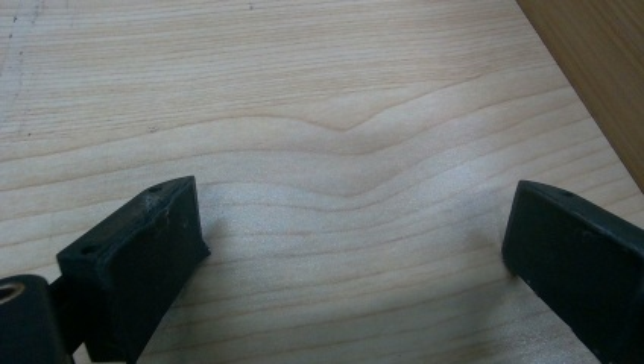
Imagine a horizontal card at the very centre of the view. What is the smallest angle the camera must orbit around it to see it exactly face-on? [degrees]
24
